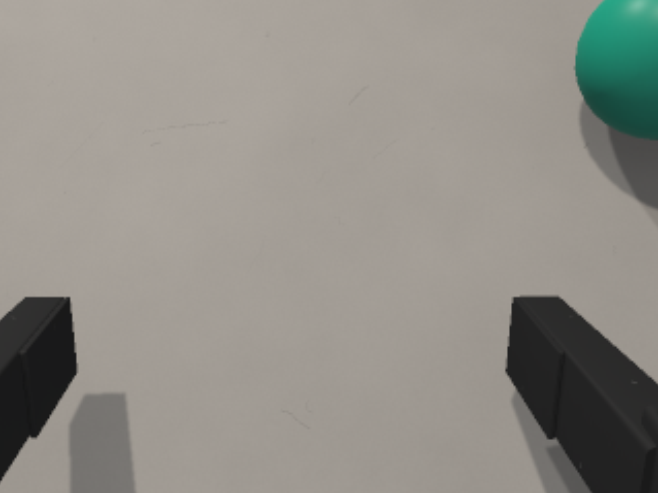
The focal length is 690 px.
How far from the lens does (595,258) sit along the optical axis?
6.87 inches

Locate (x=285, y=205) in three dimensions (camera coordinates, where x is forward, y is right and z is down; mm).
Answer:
(182, -12, -11)

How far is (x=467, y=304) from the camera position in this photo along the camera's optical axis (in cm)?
17.1

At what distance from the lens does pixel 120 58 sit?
0.661 ft

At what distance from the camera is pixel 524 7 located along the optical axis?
0.666 ft

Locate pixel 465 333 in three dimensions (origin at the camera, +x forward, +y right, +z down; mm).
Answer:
(169, 32, 21)

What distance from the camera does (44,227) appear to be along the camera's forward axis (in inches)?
7.16

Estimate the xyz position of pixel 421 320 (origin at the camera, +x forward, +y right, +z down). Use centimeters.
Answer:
(17.0, 2.2, 1.8)

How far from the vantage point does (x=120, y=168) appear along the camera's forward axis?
188 millimetres

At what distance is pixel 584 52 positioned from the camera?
169mm

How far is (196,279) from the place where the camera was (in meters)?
0.175

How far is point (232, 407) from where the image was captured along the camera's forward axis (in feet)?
0.536
